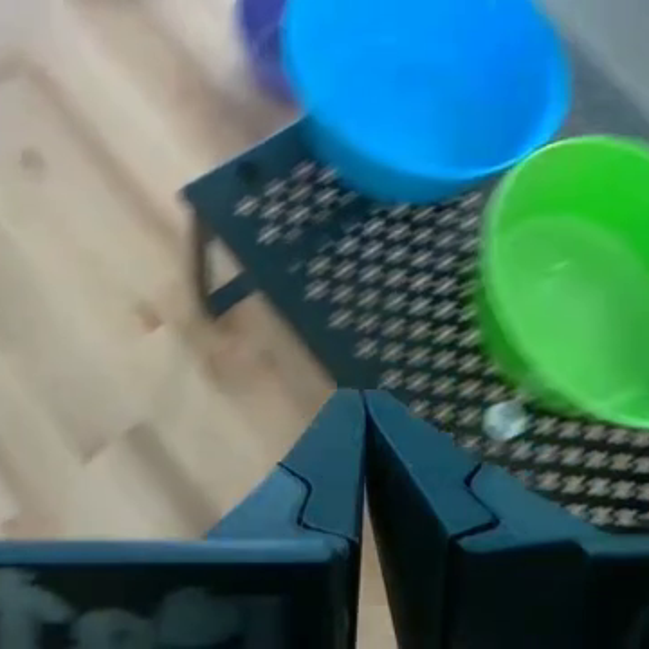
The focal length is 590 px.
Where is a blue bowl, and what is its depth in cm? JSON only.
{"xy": [428, 80], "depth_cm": 28.7}
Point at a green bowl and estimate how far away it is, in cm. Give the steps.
Location: (630, 309)
Edges: (614, 422), (645, 144)
Size in pixels = √((645 − 614)² + (422 − 144)²) = 280 px
Physical size ≈ 11.5 cm
Distance = focal length × physical size / size in pixels = 590 × 11.5 / 280 = 24.2 cm
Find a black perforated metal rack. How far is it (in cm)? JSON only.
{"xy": [361, 264], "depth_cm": 25.5}
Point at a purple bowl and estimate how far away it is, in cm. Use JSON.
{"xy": [269, 74], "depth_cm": 42.9}
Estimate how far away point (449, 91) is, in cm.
28.6
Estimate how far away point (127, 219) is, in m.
0.407
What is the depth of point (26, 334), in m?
0.370
